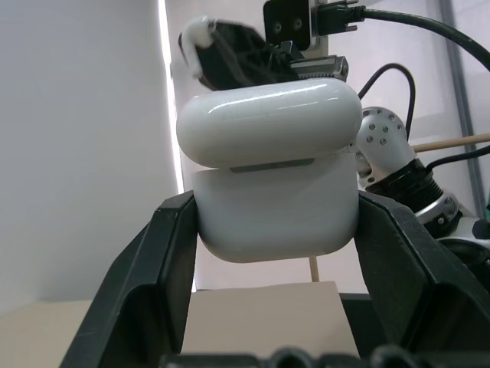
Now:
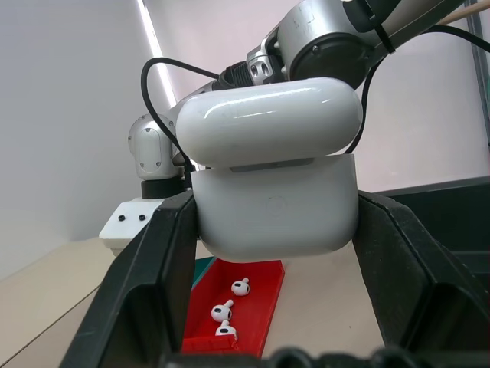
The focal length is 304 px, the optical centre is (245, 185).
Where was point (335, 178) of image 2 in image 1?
moved
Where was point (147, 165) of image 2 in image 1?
hidden
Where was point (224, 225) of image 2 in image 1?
moved
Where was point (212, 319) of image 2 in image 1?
out of view
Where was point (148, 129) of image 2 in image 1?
hidden
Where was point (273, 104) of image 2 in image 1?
moved
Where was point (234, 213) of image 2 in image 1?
moved
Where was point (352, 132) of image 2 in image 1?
on the gripper
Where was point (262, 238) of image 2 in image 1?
moved
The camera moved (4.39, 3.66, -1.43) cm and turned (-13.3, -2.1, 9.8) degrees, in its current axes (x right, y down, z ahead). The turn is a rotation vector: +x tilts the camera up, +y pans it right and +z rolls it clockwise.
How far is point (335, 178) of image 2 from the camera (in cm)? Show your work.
In image 1: it moved, so can't triangulate
Depth ~ 8.6 cm
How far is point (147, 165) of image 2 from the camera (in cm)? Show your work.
In image 1: hidden, so can't triangulate
Depth ~ 29.5 cm
